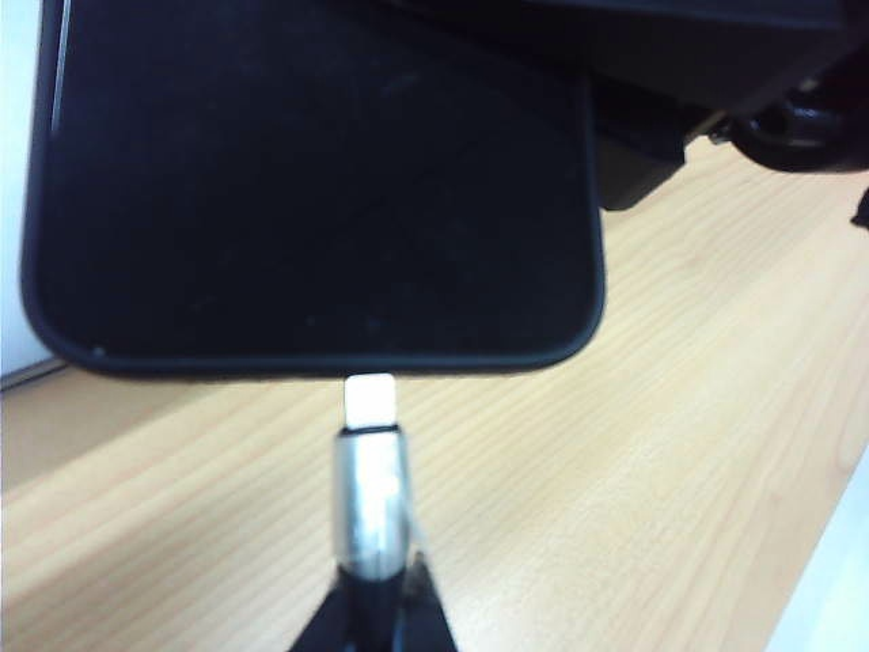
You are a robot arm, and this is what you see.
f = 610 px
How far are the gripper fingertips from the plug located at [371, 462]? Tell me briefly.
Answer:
Around 2.4 cm, I'd say.
